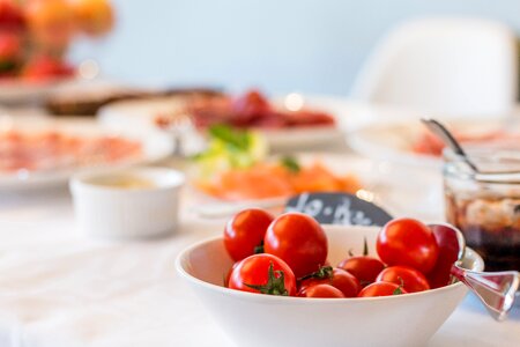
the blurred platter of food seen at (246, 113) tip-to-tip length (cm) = 25.9
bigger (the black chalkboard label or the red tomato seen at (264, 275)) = black chalkboard label
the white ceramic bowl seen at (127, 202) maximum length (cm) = 7.3
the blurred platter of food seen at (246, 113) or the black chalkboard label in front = black chalkboard label
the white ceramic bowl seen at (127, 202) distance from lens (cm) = 99.4
